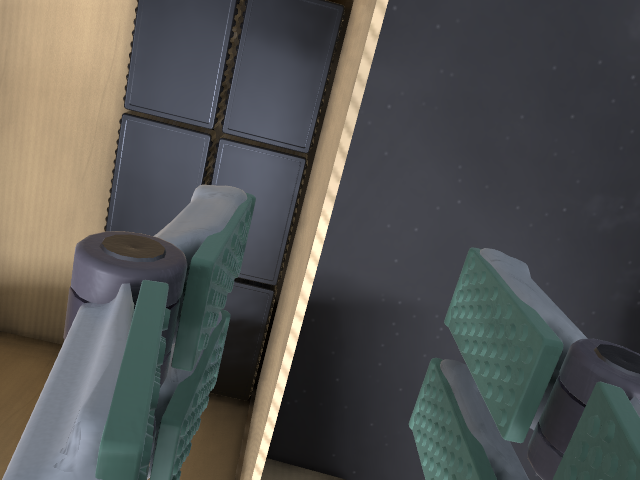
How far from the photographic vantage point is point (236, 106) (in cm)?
42.6

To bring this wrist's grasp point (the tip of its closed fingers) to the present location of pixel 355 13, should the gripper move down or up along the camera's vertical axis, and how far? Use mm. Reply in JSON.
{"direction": "up", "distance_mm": 159}

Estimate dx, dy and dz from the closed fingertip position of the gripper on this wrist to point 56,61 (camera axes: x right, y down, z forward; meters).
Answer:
(-0.205, -0.160, 0.319)

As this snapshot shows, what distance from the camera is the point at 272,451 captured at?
0.560 meters

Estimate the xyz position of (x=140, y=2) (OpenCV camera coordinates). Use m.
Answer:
(-0.124, -0.164, 0.404)

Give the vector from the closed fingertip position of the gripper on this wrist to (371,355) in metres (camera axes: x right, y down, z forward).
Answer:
(0.042, 0.080, 0.401)

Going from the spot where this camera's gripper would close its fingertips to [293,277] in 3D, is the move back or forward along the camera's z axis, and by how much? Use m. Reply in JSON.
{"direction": "forward", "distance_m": 0.208}

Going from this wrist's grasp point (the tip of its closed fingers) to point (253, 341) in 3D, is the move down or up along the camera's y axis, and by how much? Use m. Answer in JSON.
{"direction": "down", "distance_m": 0.060}

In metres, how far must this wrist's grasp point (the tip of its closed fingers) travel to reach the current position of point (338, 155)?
0.114

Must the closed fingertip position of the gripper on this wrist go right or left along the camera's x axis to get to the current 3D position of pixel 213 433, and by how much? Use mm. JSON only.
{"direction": "left", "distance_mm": 88}

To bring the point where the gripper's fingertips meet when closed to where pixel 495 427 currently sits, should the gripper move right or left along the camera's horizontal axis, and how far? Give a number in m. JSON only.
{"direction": "right", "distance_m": 0.033}

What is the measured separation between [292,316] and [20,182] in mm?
328

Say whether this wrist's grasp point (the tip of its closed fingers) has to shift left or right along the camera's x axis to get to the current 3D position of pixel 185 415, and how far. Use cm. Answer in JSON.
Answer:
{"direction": "left", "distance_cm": 2.8}

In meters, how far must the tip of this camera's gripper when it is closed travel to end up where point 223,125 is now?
0.331

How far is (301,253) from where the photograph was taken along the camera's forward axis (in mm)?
310

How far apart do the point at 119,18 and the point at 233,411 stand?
1.060 ft

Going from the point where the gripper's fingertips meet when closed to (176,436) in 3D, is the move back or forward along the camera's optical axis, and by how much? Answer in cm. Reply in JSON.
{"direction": "back", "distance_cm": 2.7}

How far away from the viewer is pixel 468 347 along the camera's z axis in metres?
0.124

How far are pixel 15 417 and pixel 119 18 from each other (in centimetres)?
30.1

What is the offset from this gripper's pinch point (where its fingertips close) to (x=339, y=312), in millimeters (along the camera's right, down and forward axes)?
(13, 40, 388)
